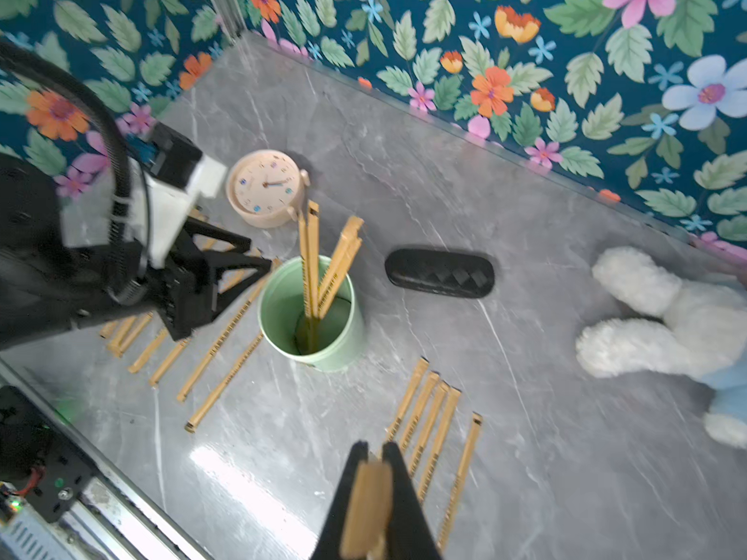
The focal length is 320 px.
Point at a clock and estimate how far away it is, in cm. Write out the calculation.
Pixel: (267, 181)
Endpoints: (254, 225), (277, 151)
Size in pixels = √((277 - 254)² + (225 - 151)²) = 77 px
Physical size ≈ 13.5 cm
Distance = focal length · physical size / size in pixels = 320 · 13.5 / 77 = 56.1 cm
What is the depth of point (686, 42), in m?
0.347
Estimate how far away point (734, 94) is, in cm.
35.5
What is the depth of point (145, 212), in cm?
23.0
